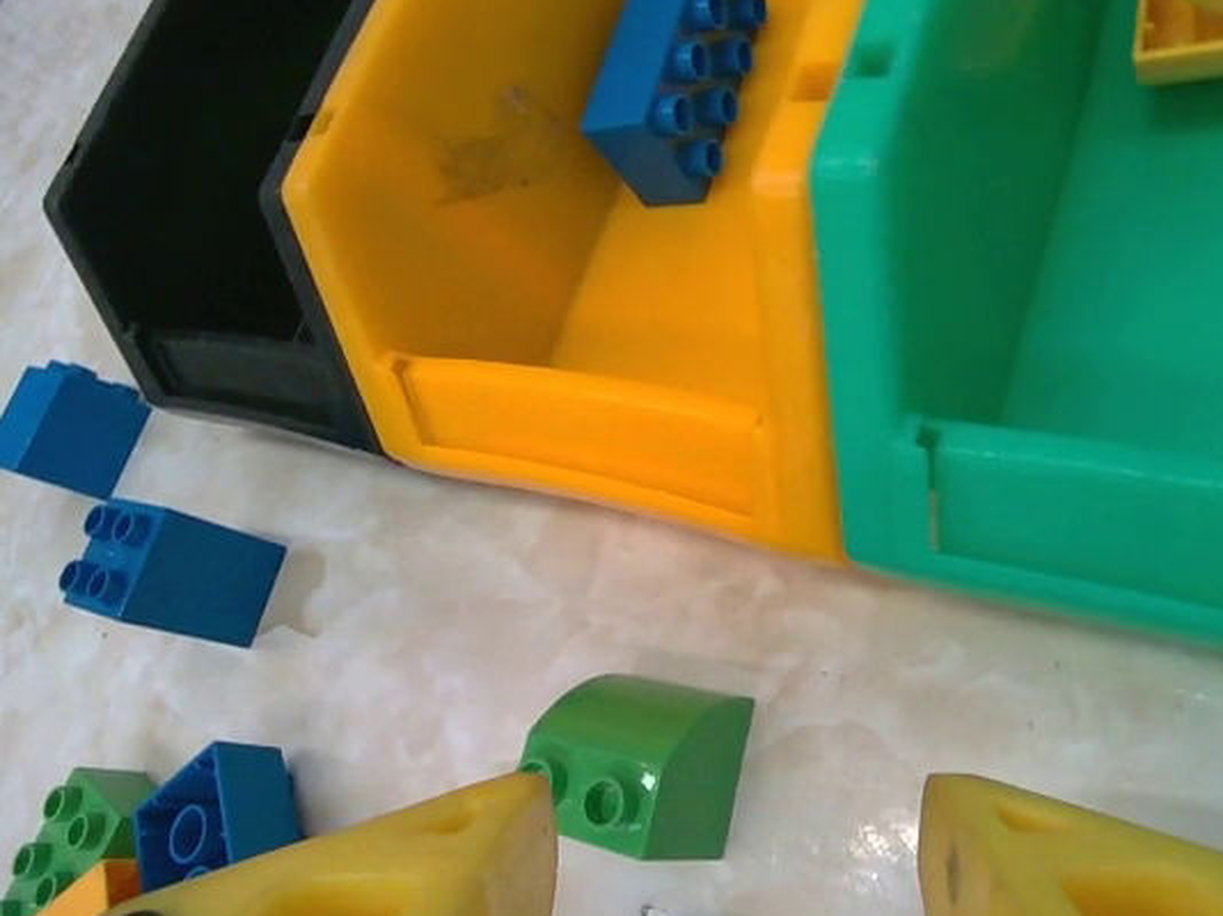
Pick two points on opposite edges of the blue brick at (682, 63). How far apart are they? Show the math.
Real size ~ 3.5 cm
Edge pixels: (614, 38), (741, 85)
Size in pixels = sqrt((741 - 614)**2 + (85 - 38)**2) = 135 px
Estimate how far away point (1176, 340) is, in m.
0.164
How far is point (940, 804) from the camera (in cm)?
8.5
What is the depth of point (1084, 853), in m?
0.072
